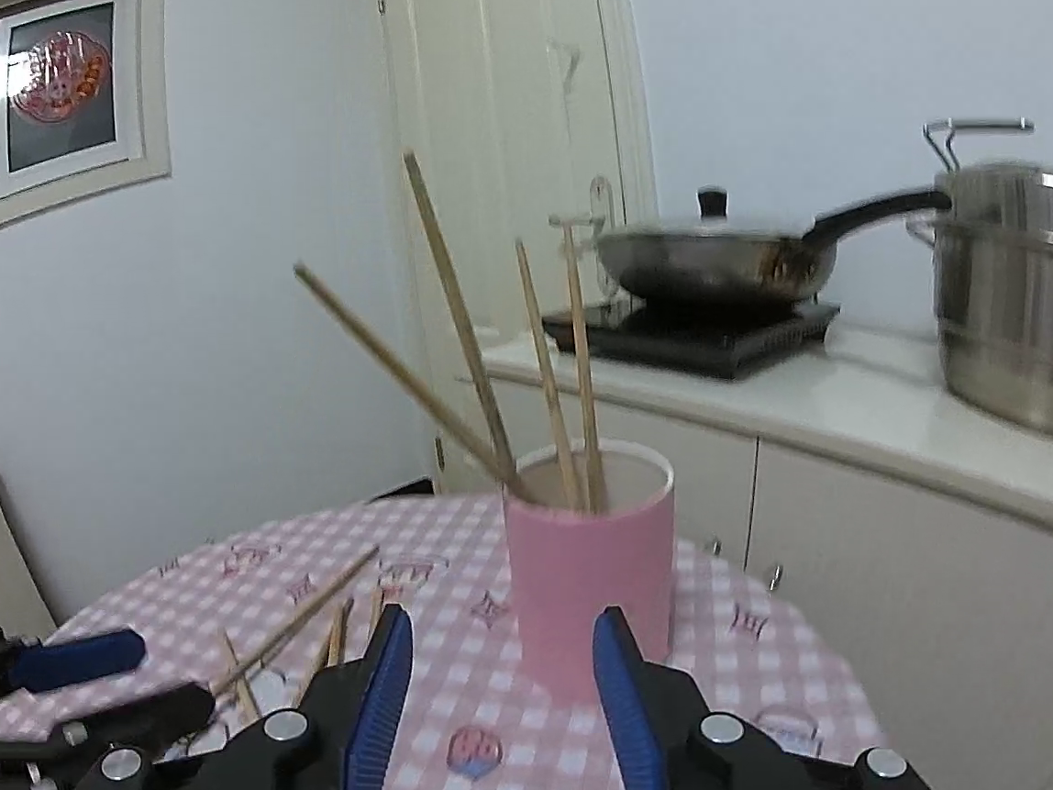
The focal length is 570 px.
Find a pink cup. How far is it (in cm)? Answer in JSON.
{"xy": [575, 562], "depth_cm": 23.5}
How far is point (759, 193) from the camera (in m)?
0.773
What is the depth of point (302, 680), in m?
0.300
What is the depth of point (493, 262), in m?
1.357
